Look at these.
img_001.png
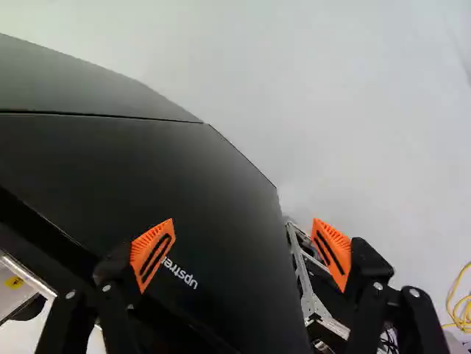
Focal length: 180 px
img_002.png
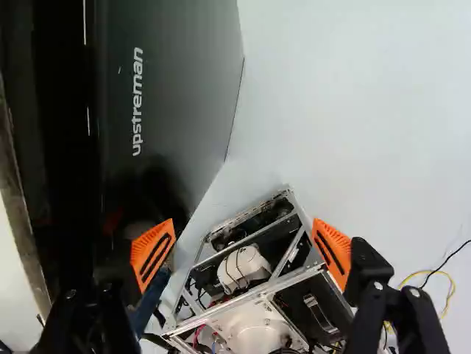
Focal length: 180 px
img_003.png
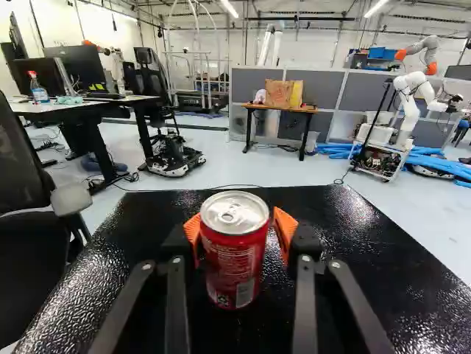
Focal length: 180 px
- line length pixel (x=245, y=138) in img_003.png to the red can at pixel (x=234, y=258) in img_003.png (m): 3.301
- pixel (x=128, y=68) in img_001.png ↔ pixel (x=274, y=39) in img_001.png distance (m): 0.682
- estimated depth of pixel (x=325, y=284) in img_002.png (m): 0.454
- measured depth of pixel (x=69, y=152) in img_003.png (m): 2.387
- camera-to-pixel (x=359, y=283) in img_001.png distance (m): 0.111
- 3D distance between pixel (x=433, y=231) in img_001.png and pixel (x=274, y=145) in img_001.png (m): 0.960
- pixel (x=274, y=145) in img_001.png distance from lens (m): 0.858
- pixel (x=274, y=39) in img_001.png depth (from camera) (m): 0.723
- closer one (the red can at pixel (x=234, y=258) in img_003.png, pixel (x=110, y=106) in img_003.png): red can at pixel (x=234, y=258) in img_003.png
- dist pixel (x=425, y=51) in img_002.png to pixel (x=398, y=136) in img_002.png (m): 0.353
